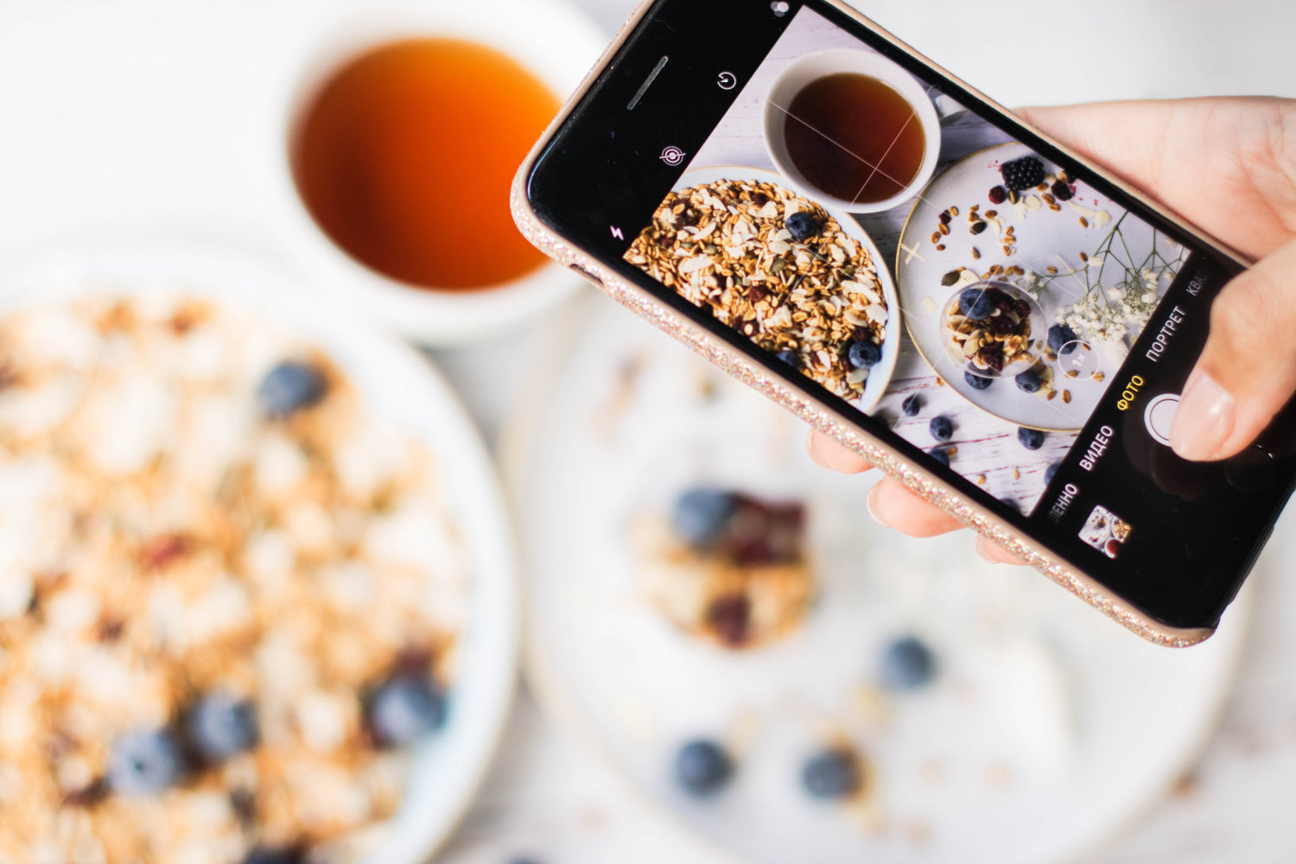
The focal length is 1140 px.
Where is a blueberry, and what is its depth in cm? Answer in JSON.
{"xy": [406, 708], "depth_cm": 21.4}
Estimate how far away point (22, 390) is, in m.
0.22
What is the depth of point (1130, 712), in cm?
23.6
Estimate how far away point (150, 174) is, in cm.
24.2
